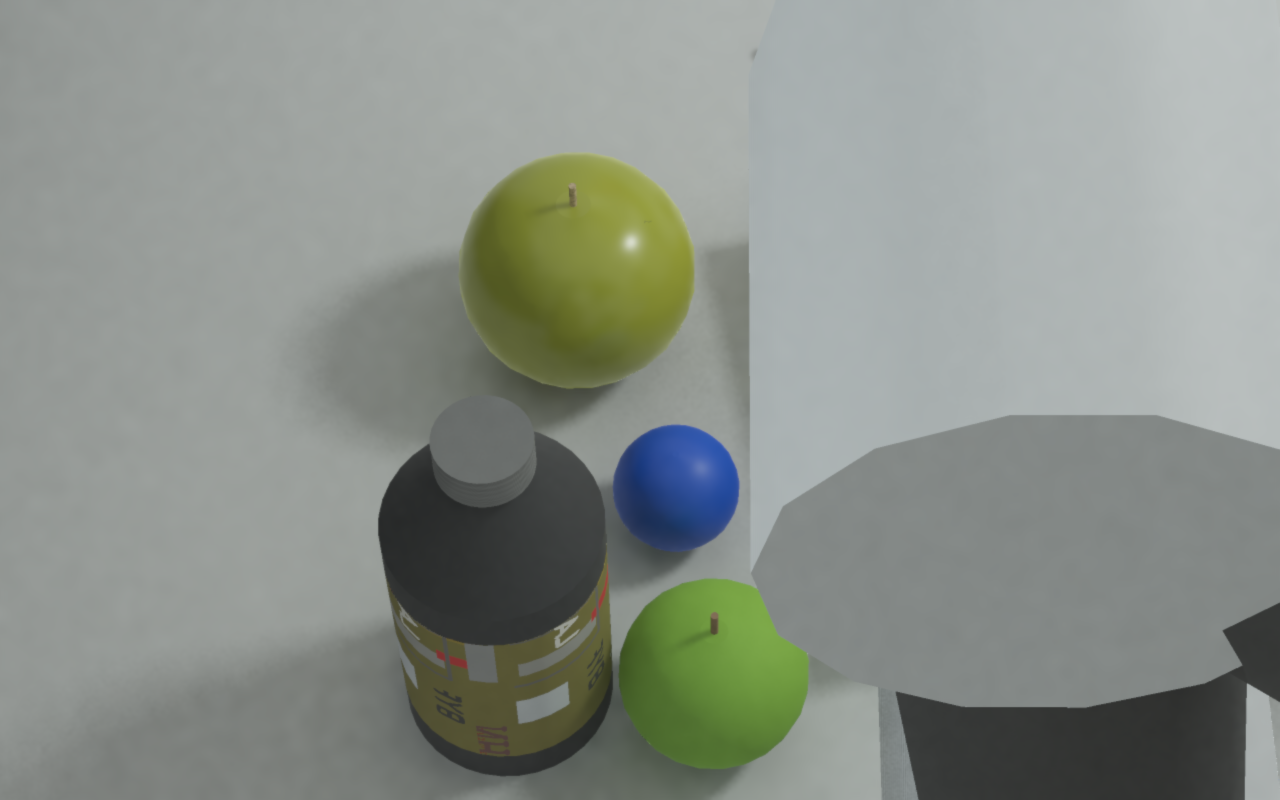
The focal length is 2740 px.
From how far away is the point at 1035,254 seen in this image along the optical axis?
46.9 centimetres

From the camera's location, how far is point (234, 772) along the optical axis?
893 mm

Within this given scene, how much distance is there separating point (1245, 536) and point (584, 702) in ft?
1.362

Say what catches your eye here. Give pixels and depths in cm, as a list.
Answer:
- bottle [499, 591]: 80.0 cm

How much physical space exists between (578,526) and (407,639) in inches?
2.81

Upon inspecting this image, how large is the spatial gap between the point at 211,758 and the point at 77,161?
0.847 feet

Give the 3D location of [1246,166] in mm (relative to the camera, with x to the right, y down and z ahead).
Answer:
(109, -42, 493)

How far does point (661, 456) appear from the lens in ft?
2.978

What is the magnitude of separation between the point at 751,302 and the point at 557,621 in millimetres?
304

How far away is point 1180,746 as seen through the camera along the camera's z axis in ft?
1.995

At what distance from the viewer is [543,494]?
79.9 centimetres

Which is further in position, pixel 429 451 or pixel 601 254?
pixel 601 254

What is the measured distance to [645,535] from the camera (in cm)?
91.5

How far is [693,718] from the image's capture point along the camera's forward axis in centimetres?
85.2

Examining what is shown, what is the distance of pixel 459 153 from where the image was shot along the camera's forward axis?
103.2 cm

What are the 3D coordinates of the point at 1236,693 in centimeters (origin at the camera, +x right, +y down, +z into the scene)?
(13.6, 6.7, 62.8)

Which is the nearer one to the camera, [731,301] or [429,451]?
[429,451]

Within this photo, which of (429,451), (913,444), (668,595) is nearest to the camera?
(913,444)
